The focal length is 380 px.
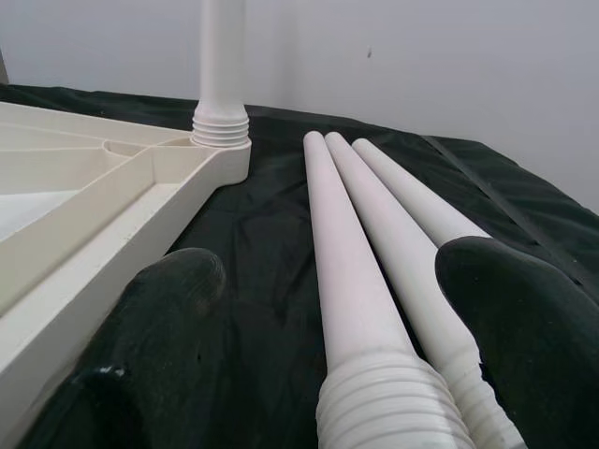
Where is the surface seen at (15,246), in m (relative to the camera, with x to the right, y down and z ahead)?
(-0.122, 0.012, 0.161)

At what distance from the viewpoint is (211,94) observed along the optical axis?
0.296 m

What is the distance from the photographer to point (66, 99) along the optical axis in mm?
459

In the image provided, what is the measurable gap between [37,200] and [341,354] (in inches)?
9.25

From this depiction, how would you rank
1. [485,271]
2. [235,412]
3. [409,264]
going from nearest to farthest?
1. [485,271]
2. [235,412]
3. [409,264]

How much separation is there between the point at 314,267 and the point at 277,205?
0.278 ft

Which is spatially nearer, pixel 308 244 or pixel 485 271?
pixel 485 271

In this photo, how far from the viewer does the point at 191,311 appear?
7.1 cm

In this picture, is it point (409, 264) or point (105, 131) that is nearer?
point (409, 264)

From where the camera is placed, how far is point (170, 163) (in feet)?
0.940

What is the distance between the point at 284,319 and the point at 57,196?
19.0 cm

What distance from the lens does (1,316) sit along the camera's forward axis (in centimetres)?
15.6

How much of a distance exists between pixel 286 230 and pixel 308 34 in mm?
337

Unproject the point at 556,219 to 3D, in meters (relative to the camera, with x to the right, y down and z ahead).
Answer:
(0.232, 0.001, 0.337)

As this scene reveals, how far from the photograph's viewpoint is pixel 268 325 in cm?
17.6

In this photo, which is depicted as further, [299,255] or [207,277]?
[299,255]

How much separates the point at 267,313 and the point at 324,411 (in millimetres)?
76

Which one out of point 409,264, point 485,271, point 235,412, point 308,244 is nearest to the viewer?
point 485,271

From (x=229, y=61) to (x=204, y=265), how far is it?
243 mm

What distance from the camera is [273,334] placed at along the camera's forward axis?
171mm

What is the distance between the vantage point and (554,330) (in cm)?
6.1

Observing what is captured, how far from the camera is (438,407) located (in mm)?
98

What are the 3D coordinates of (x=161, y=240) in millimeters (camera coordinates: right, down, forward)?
(-74, 12, 203)
